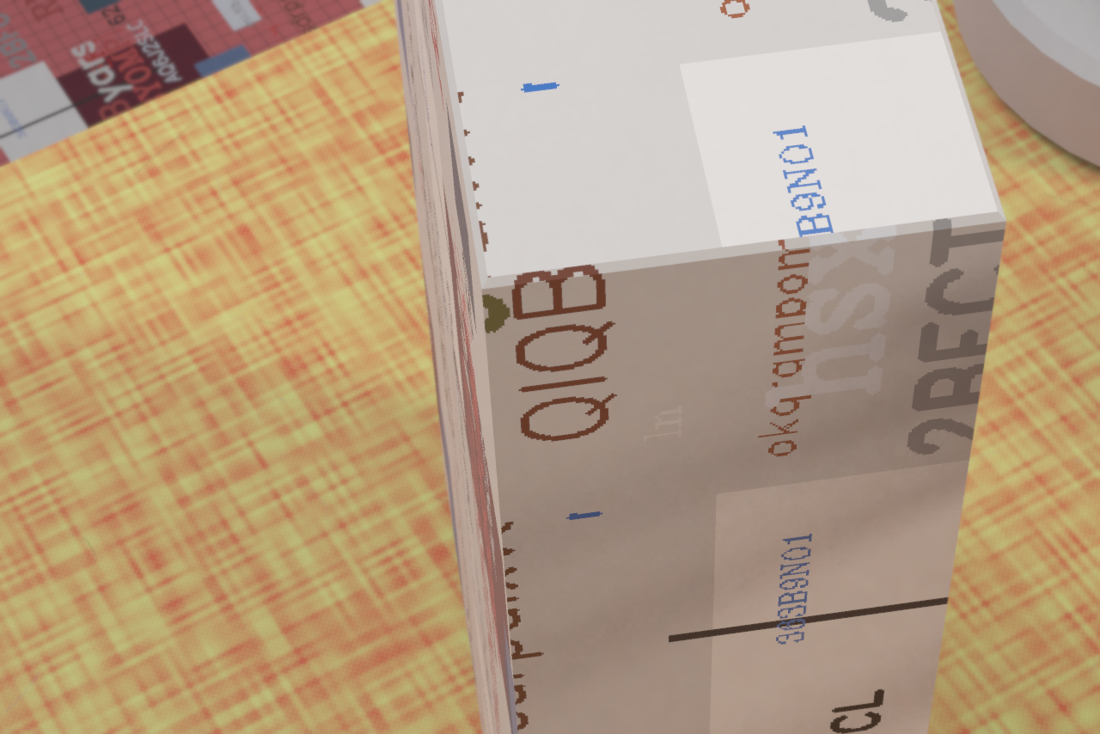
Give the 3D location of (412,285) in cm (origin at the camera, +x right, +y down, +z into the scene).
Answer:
(-3.4, -2.0, 68.5)

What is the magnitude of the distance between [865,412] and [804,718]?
0.068m

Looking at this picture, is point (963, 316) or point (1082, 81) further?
point (1082, 81)

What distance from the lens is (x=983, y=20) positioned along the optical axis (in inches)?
27.71

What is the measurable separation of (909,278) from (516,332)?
4.2cm

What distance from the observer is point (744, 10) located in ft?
1.013

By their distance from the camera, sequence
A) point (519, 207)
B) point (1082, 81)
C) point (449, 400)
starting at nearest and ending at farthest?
point (519, 207)
point (449, 400)
point (1082, 81)

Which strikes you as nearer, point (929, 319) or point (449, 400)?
point (929, 319)

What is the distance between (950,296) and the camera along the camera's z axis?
0.299 m

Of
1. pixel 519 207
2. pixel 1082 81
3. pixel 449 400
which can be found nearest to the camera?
pixel 519 207

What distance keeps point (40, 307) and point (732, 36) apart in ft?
1.331

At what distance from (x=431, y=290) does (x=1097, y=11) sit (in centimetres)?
23.5

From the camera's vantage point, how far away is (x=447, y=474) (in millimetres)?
619

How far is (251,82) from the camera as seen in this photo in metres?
0.728

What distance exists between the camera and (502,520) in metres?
0.321

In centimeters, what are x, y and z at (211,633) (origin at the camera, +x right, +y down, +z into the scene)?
(-7.6, 6.0, 62.5)

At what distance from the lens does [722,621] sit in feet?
1.133

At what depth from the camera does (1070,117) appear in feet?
2.265

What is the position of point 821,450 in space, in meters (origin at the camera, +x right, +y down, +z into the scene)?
(0.031, 0.010, 0.319)

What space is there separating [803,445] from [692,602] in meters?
0.033

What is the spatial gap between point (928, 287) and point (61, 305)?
42.0cm

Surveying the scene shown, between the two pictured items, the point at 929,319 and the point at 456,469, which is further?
the point at 456,469

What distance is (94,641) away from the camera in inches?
24.61
